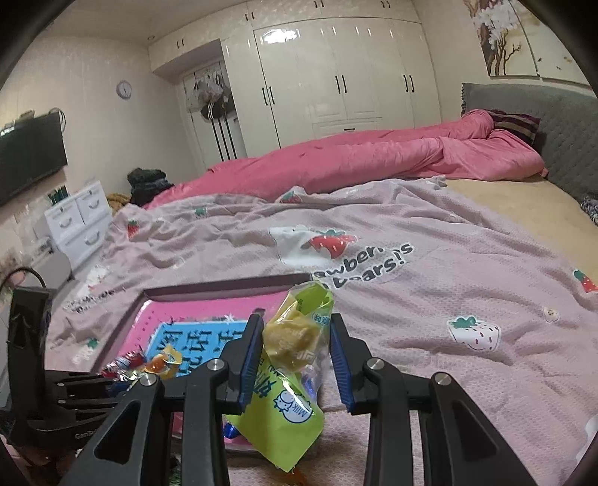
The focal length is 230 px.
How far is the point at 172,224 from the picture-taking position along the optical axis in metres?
0.572

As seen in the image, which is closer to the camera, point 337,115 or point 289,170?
point 289,170

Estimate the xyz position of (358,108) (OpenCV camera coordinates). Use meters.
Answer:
(0.677, -1.660, 2.030)

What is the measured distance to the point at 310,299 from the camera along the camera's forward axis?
0.115 metres

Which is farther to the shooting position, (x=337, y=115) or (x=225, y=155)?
(x=225, y=155)

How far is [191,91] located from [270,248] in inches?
133.49

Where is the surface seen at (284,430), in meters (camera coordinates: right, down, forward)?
(-0.005, 0.072, 0.079)

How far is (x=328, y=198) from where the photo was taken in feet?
1.641

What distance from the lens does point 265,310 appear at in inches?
11.69

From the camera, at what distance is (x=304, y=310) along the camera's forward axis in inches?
4.44

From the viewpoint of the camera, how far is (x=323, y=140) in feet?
4.006

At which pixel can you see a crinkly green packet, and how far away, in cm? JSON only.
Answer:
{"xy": [286, 415], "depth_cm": 8.3}

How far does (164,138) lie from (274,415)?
314.5 cm

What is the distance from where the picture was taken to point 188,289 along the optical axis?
33.7cm

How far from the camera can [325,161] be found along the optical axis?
673mm

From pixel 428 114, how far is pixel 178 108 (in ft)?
10.873

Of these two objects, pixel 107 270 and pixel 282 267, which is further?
pixel 107 270

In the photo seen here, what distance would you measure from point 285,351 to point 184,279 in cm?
35.6
